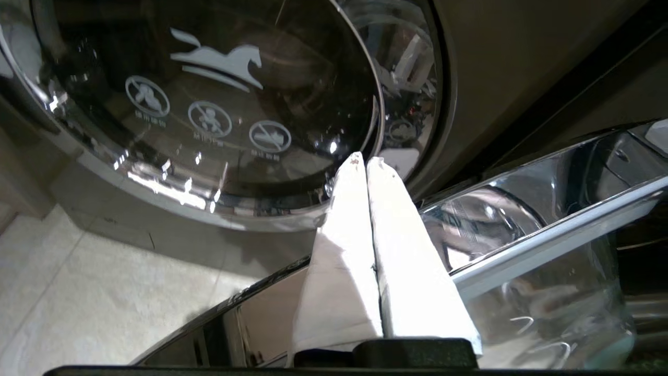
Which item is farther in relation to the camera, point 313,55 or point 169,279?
point 169,279

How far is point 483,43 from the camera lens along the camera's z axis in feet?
1.10

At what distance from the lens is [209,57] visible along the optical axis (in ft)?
1.24

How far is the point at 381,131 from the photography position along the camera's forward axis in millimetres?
455

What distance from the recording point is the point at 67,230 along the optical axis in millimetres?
839

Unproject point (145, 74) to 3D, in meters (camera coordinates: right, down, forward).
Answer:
(-0.227, -0.140, 0.408)

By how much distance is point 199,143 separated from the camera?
527mm

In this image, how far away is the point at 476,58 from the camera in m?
0.35

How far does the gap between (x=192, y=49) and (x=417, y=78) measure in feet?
0.82

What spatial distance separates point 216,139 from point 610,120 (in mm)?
503

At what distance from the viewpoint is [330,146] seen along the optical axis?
0.50m

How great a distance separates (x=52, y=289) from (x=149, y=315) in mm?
219

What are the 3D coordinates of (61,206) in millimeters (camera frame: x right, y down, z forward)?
(-602, 34, 747)

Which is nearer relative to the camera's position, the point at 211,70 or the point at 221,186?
the point at 211,70

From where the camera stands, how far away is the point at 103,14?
0.34 meters

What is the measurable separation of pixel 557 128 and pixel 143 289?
904 mm

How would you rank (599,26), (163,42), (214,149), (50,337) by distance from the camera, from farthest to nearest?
(50,337), (214,149), (163,42), (599,26)

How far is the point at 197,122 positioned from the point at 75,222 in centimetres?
59.8

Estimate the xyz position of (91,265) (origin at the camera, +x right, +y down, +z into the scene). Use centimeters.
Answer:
(-58.6, 18.0, 81.8)

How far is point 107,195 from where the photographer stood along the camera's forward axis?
0.67 meters

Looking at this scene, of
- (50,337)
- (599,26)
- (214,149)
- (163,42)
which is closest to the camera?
(599,26)

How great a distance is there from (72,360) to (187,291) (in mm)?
256
